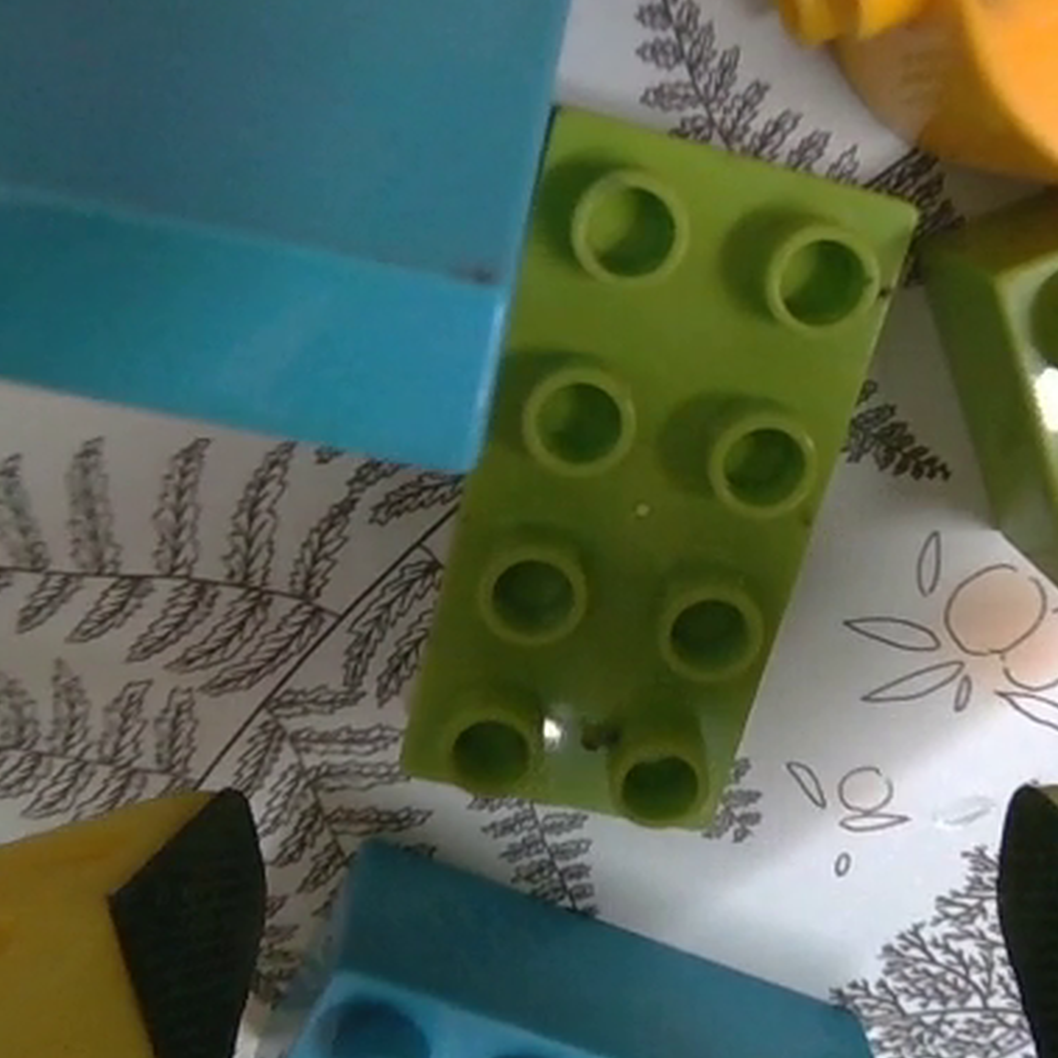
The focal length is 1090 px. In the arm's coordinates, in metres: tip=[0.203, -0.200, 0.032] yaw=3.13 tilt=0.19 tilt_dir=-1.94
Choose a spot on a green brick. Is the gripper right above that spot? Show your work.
Green brick: at (643, 498)
Where the gripper would land: (624, 792)
Offset right in the picture ~ 0.003 m
Offset up in the picture ~ 0.028 m
Picture right, in the arm's axes = (cos(yaw), sin(yaw)) = (cos(3.13), sin(3.13)) = (-1.000, 0.012)
Picture up, in the arm's axes = (-sin(yaw), cos(yaw)) = (-0.012, -1.000)
Move = offset right * picture right + offset up * picture up = 0.003 * (-1.000, 0.012) + 0.028 * (-0.012, -1.000) = (-0.003, -0.028) m
Goal = tip + move = (0.203, -0.200) + (-0.003, -0.028) = (0.200, -0.228) m
Length of the move = sqrt((-0.003)**2 + (-0.028)**2) = 0.028 m
Lined up (within 0.02 m)? 0.028 >= 0.02, so no
